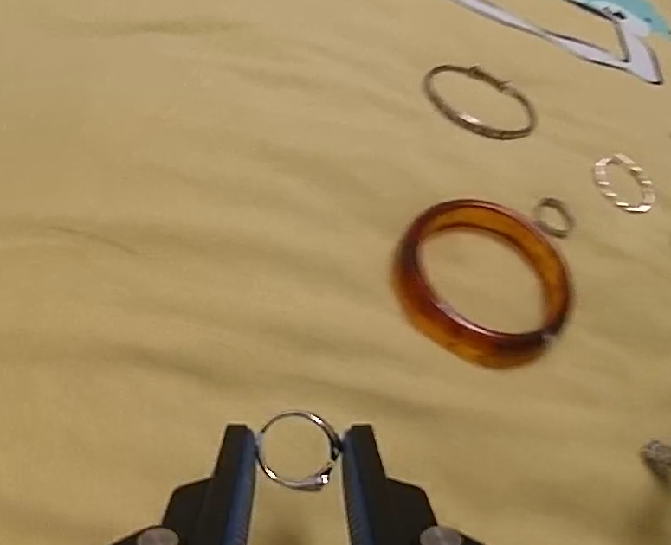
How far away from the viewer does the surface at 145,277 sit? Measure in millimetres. 187
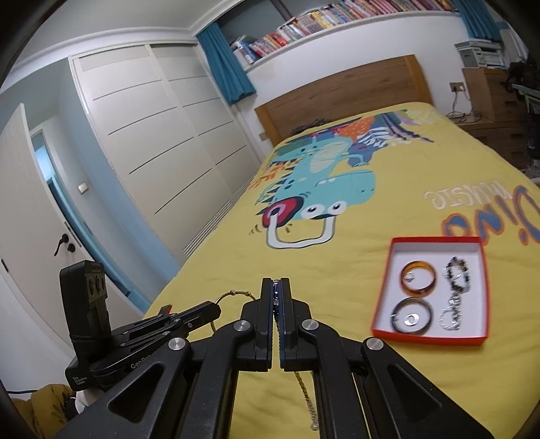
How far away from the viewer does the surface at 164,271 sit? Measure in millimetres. 1393
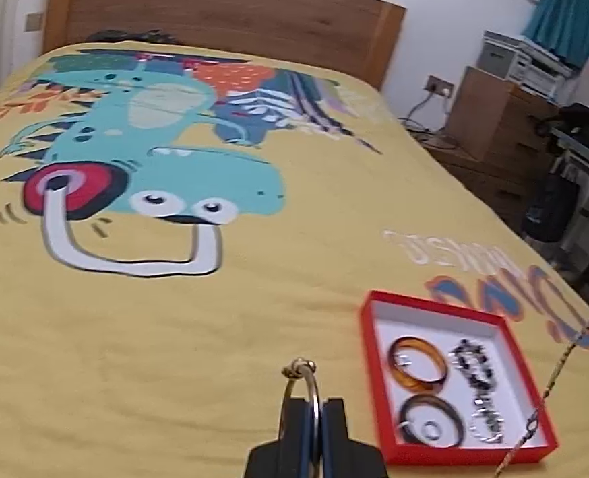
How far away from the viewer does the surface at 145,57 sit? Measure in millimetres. 1304
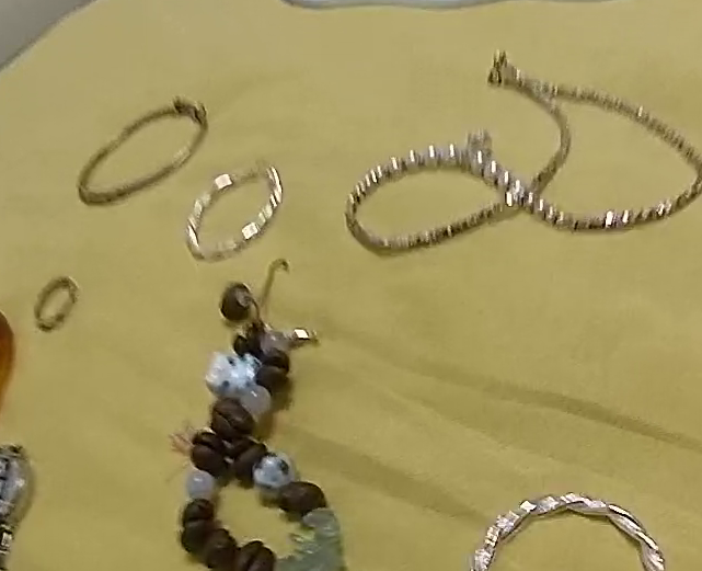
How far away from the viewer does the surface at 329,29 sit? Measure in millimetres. 336
